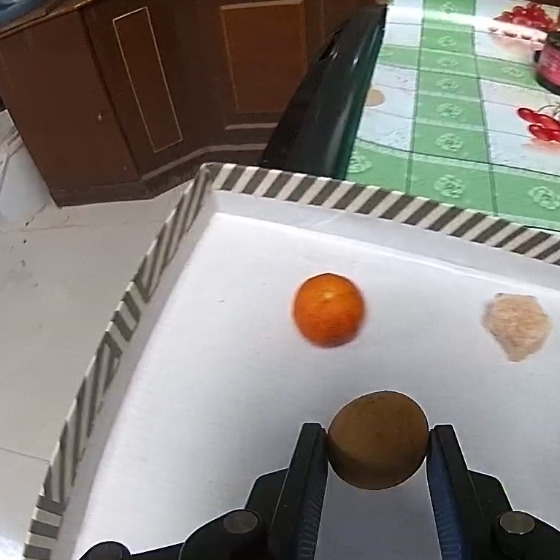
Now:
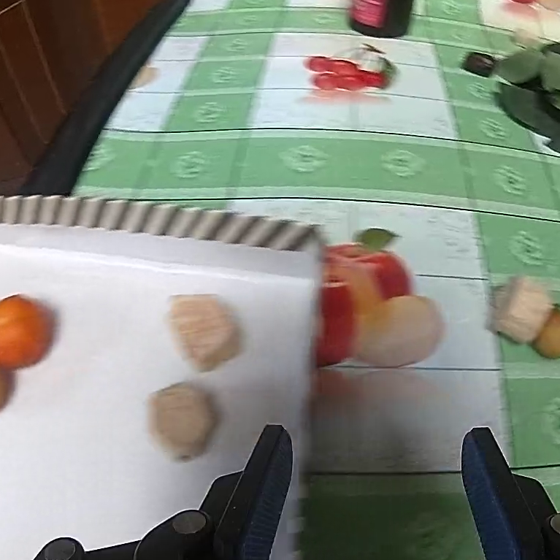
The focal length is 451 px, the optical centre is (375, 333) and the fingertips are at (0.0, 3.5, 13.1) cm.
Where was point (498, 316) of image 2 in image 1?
out of view
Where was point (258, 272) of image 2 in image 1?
[538, 285]
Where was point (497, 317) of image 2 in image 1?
out of view
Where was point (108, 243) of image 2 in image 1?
[411, 240]
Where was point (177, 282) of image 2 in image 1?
[477, 284]
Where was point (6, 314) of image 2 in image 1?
[330, 289]
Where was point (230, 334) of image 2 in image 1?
[546, 331]
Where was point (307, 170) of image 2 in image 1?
[550, 207]
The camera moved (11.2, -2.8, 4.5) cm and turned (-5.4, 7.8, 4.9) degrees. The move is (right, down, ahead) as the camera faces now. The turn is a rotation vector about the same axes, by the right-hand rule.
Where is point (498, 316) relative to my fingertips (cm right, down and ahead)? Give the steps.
Same point in image 1: out of view, so can't triangulate
Depth by eye: about 20.3 cm
Right of the camera: about 5.7 cm
Down from the camera: about -0.8 cm
From the fingertips = (right, down, depth) - fingertips = (5.7, -0.8, 20.3) - (0.0, 3.5, 13.1) = (5.7, -4.3, 7.2) cm
Between the fingers? no
